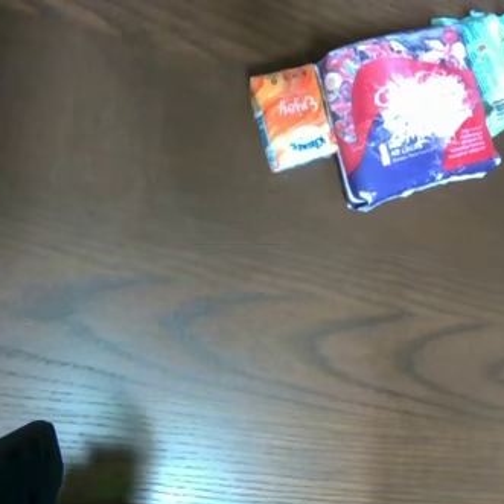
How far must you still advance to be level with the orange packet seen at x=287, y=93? 33.7 cm forward.
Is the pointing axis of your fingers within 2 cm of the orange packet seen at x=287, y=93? No.
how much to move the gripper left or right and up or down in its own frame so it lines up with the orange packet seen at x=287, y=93 0.7 cm left, 3.0 cm up.
